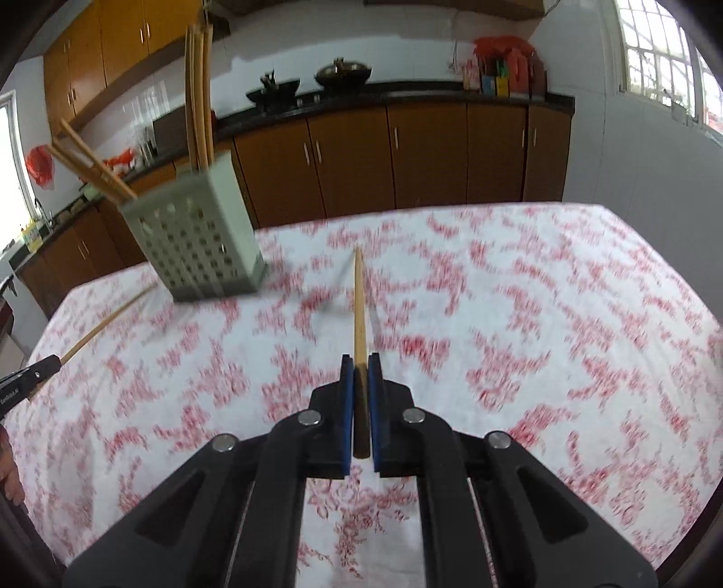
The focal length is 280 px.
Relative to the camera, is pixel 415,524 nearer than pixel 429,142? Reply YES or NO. YES
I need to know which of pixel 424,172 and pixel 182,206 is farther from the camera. pixel 424,172
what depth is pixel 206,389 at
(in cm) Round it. around 20 centimeters
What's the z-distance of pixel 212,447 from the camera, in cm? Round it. around 6 centimeters
